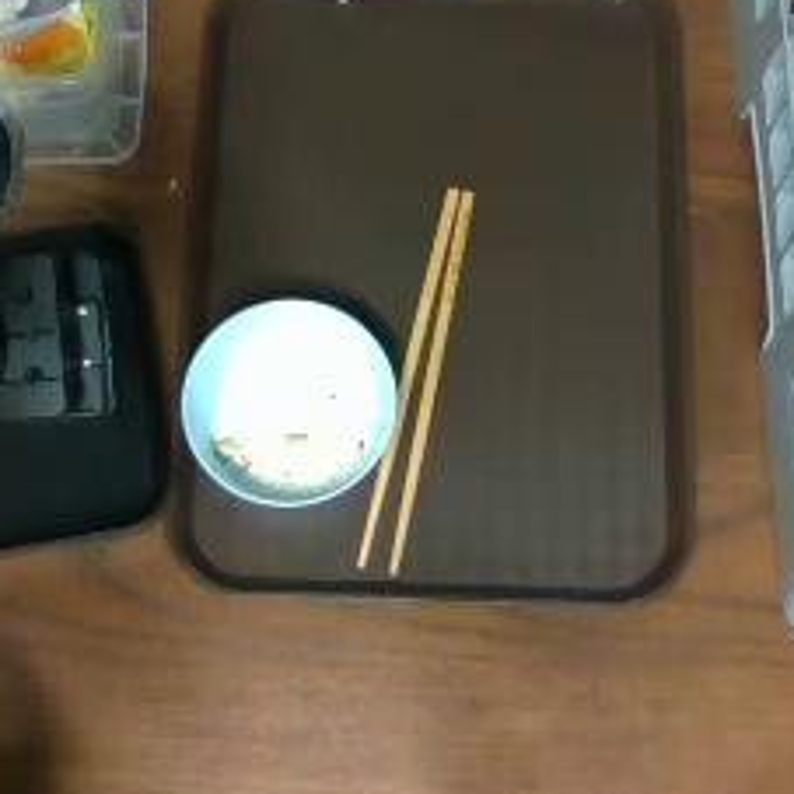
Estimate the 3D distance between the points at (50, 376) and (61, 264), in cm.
4.4
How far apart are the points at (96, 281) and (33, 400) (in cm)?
5.6
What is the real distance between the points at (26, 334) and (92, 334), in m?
0.028
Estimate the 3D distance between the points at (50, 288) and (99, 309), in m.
0.027
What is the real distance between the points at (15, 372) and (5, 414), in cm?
1.7
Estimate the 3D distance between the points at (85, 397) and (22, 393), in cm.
2.8
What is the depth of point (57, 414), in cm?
61.6
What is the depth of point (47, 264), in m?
0.617
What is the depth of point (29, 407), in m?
0.618
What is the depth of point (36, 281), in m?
0.618
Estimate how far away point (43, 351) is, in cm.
61.7
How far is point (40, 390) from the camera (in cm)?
61.8
